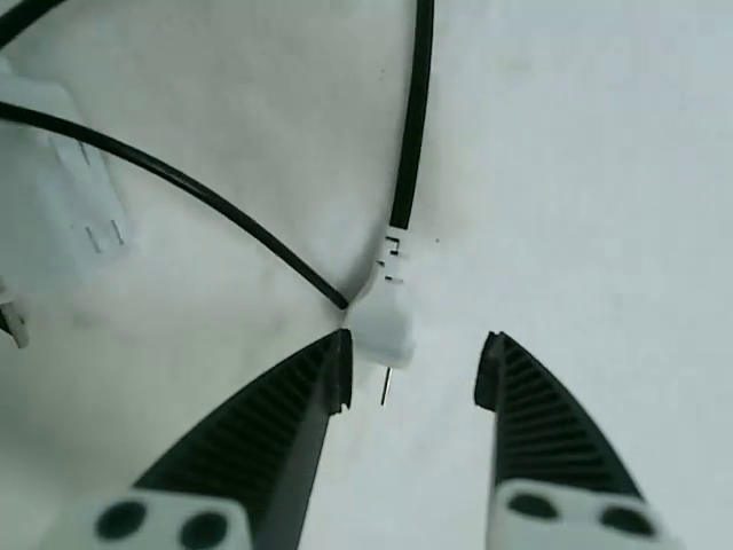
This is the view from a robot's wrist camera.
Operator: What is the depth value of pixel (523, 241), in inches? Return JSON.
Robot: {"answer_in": 5.7}
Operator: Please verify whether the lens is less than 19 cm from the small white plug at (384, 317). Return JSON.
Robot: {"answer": true}
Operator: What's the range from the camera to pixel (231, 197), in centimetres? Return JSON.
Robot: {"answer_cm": 14.4}
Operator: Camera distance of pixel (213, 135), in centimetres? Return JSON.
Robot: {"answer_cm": 13.7}
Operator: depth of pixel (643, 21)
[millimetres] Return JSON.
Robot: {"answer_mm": 120}
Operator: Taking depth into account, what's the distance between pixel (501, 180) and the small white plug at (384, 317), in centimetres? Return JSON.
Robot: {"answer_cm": 4.9}
